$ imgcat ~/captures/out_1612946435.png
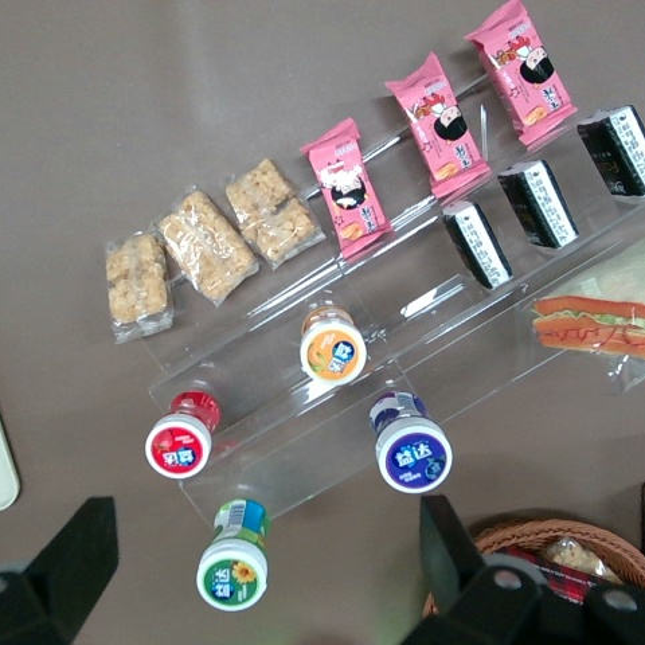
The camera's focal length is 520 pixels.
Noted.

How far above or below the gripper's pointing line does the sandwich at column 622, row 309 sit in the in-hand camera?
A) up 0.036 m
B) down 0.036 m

A

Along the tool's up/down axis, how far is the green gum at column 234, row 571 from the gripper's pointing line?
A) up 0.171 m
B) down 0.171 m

B

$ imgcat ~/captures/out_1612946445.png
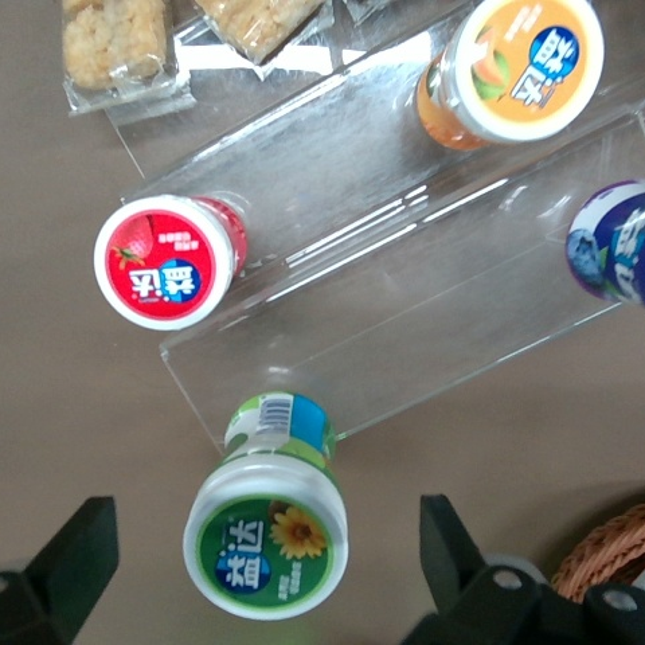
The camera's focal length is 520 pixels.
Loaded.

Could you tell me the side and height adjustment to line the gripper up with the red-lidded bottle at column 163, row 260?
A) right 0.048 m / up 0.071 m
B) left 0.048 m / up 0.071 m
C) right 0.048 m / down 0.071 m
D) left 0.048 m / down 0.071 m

B

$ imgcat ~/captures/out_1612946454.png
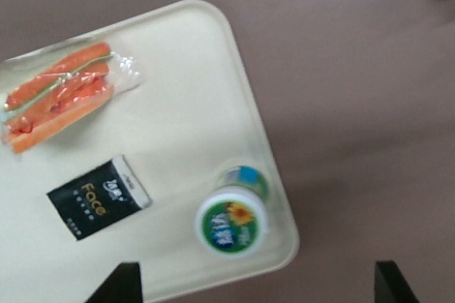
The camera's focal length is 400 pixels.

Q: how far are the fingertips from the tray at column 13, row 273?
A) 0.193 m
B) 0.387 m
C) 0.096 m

B

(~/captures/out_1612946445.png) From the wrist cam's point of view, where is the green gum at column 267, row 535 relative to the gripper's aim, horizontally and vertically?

Left 0.002 m / down 0.016 m.

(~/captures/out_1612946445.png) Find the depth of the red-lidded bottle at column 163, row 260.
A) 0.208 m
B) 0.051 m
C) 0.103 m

A

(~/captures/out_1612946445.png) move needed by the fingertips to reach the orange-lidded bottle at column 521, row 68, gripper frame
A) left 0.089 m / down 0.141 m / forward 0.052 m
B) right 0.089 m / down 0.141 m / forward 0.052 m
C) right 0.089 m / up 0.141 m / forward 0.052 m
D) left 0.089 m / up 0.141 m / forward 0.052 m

C

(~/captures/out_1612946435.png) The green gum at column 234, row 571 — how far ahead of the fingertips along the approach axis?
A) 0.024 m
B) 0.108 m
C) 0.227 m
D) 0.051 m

C

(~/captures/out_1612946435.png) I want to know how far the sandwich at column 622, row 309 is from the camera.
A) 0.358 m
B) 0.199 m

A

